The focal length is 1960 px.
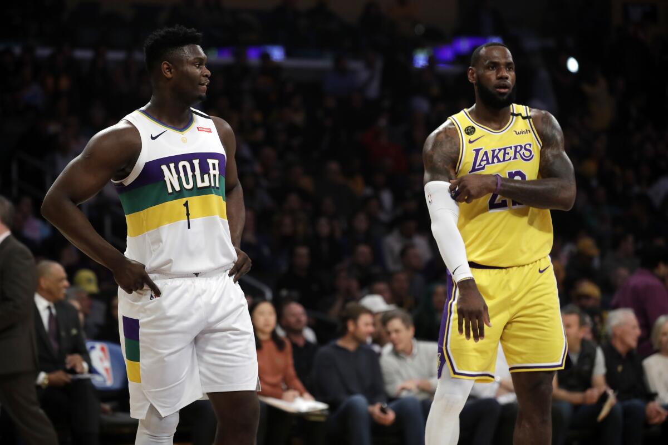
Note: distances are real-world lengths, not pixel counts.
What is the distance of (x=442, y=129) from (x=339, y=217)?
611 inches

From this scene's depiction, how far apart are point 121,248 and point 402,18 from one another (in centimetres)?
1224

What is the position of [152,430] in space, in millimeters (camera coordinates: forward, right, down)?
(8242, -765, 877)

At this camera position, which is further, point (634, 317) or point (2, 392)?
point (634, 317)

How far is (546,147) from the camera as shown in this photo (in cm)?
977

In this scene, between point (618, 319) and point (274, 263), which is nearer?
point (618, 319)

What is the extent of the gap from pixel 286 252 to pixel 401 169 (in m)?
5.21

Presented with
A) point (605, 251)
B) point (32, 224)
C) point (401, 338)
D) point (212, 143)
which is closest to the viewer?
point (212, 143)

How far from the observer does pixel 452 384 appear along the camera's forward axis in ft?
30.7

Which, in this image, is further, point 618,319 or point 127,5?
point 127,5

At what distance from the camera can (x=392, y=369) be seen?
1652 cm

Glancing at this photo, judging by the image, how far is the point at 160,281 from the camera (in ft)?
27.0

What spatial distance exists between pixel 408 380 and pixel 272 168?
9.83 m

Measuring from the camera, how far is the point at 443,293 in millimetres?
19406

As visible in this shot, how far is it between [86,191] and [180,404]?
3.21 ft

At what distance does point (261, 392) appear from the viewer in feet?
51.9

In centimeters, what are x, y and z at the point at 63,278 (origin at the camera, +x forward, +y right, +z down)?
(1498, -207, 43)

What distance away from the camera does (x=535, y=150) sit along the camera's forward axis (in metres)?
9.78

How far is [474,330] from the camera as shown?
9.09 m

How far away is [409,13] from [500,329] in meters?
24.9

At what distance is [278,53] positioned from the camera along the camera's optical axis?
104ft

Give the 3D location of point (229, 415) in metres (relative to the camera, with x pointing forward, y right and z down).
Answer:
(8.28, -0.44, 0.82)

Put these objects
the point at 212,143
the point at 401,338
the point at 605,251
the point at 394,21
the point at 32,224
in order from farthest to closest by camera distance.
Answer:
the point at 394,21, the point at 605,251, the point at 32,224, the point at 401,338, the point at 212,143
